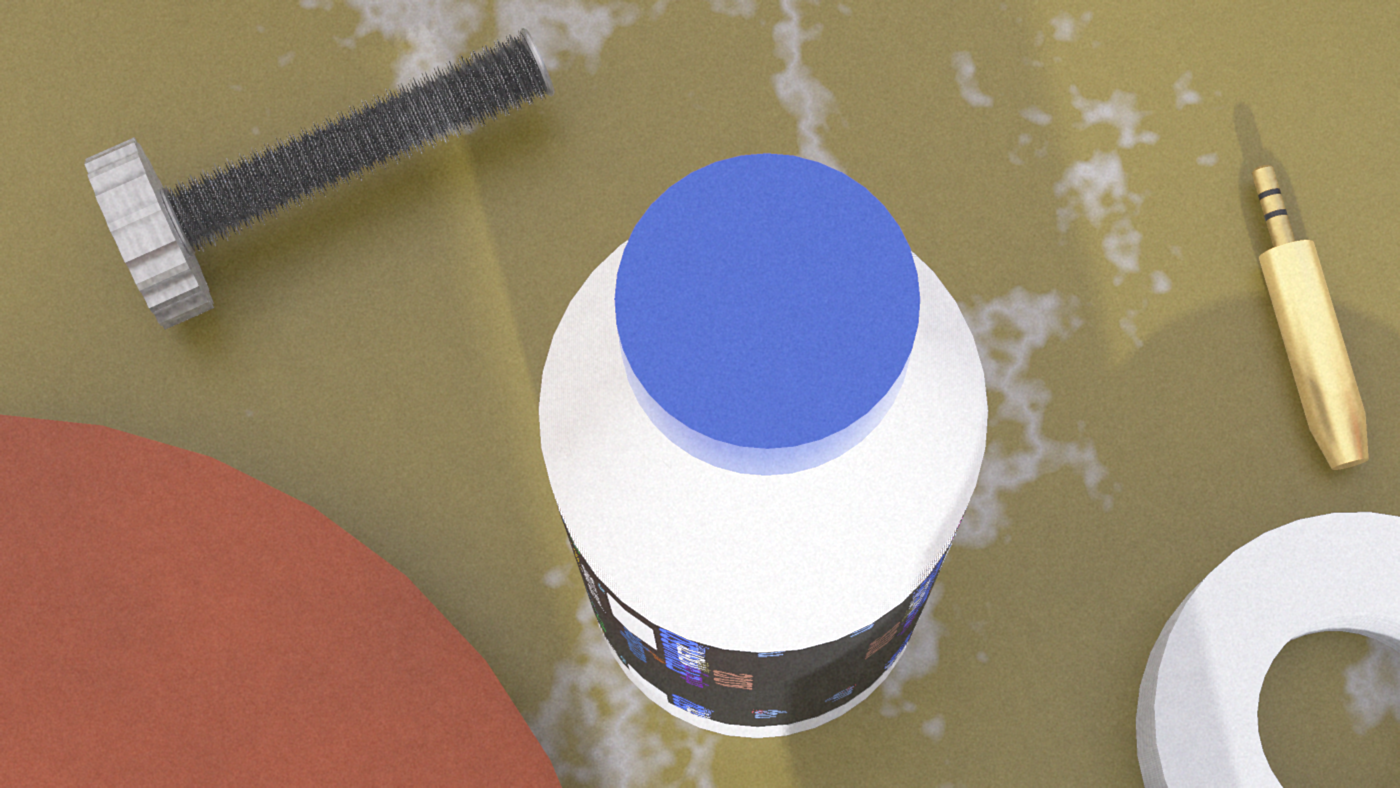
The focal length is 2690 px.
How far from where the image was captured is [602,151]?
17.04 inches

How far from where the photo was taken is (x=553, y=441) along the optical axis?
0.306 meters

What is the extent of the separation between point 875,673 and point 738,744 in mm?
36

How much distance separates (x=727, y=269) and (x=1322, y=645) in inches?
7.17

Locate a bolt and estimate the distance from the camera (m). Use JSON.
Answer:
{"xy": [291, 171], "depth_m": 0.413}

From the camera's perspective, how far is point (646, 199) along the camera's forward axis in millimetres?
431

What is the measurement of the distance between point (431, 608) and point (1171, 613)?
114 mm

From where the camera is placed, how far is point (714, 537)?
0.289 meters

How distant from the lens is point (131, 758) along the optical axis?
407mm

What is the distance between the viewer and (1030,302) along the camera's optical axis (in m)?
0.426

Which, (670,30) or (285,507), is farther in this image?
(670,30)

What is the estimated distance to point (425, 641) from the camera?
396mm

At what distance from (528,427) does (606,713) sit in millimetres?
47

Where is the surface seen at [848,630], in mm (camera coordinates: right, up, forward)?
(17, -28, 317)

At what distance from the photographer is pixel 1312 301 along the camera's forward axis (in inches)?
16.38

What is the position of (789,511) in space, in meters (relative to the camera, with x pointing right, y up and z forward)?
(0.009, -0.012, 0.284)

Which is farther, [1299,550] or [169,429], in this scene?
[169,429]

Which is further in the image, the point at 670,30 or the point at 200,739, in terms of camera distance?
the point at 670,30
